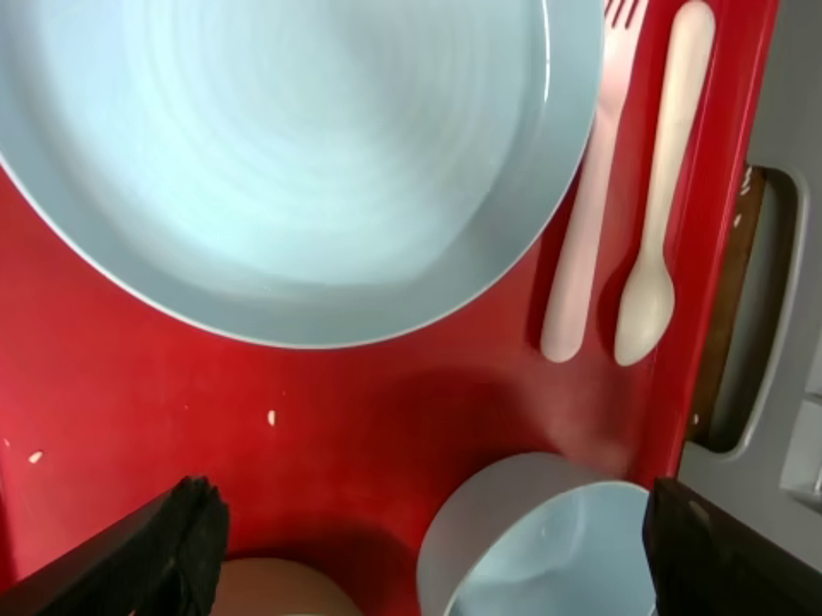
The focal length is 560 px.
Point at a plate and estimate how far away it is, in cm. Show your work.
Location: (230, 154)
Edges: (11, 174), (572, 174)
Size in pixels = 572 - 11 = 561 px
True size: about 17.1 cm
Distance = focal length * true size / size in pixels = 560 * 17.1 / 561 = 17.1 cm
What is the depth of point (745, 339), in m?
0.29
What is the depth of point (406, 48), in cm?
18.4
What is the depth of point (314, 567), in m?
0.23
